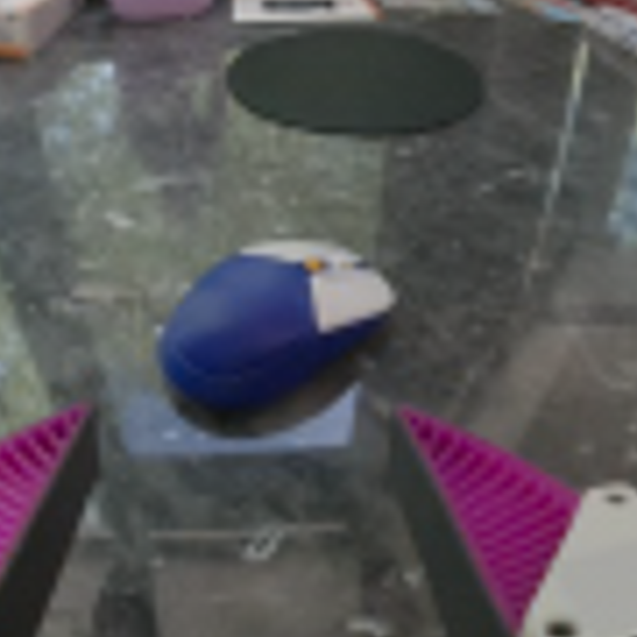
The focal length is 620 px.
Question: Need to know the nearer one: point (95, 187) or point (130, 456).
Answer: point (130, 456)

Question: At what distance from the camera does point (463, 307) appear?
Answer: Roughly 303 mm from the viewpoint.

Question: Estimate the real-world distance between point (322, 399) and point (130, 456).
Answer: Best guess: 82 mm.

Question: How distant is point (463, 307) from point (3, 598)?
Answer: roughly 255 mm

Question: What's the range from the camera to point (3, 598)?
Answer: I'd estimate 85 mm.

